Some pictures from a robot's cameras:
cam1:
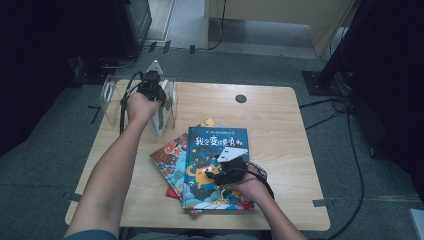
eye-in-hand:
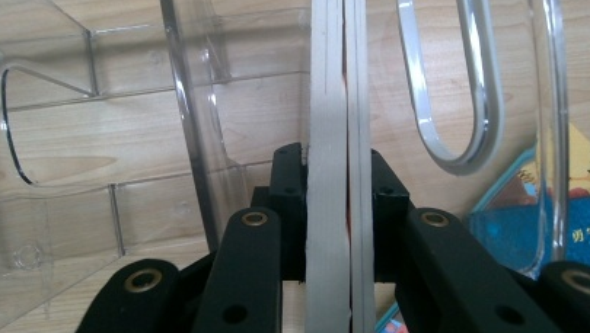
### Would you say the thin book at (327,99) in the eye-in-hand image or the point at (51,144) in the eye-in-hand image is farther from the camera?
point at (51,144) in the eye-in-hand image

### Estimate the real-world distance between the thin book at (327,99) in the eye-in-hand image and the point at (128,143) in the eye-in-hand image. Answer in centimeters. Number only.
16.7

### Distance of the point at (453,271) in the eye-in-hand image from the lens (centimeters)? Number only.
5.9

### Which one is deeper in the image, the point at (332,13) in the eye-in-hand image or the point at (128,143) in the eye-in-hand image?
point at (128,143) in the eye-in-hand image

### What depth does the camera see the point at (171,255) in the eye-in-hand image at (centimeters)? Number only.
20.6

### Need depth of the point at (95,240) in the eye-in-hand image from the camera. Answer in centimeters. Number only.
20.1

